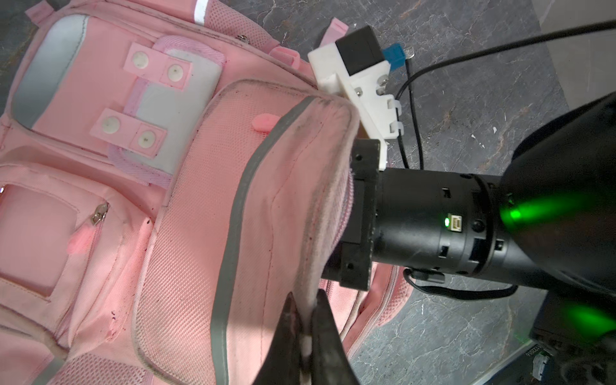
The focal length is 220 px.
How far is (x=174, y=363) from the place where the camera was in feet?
0.49

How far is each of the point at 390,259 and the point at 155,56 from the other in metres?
0.26

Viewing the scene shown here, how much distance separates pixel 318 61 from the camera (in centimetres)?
14.4

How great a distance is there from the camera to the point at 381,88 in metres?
0.14

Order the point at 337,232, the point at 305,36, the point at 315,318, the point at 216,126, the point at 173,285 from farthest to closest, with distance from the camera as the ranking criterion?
the point at 305,36 → the point at 216,126 → the point at 173,285 → the point at 337,232 → the point at 315,318

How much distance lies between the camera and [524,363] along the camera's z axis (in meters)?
0.34

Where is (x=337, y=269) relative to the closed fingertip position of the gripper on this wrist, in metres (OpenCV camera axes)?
(0.016, -0.009, 0.019)

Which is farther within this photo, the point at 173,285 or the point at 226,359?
the point at 173,285

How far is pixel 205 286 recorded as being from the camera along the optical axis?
0.15 metres

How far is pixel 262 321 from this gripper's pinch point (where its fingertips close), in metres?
0.03

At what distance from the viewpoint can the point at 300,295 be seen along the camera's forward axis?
3.24 inches

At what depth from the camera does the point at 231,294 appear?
0.12 metres

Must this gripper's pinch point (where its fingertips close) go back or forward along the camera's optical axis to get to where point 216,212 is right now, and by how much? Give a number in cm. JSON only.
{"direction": "forward", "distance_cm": 5.8}

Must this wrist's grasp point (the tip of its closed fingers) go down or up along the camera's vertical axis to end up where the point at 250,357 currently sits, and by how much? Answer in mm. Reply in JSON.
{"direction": "down", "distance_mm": 39}

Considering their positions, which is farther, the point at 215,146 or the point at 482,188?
the point at 215,146

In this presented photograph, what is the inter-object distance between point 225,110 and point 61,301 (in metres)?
0.19

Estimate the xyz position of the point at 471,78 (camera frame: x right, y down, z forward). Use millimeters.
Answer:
(283, -174, 370)

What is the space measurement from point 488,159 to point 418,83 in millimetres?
172

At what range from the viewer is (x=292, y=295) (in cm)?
8.6

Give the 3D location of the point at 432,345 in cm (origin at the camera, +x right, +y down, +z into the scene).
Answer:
(18.6, 22.2, 31.9)

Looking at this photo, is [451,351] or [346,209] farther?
[451,351]

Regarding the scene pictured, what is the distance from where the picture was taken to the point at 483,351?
336mm

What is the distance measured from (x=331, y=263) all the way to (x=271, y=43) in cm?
24.3

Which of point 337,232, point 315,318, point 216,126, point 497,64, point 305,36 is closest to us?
point 315,318

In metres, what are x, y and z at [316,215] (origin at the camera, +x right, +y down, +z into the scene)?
(0.004, 0.011, 0.089)

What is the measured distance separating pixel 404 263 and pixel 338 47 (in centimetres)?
13.3
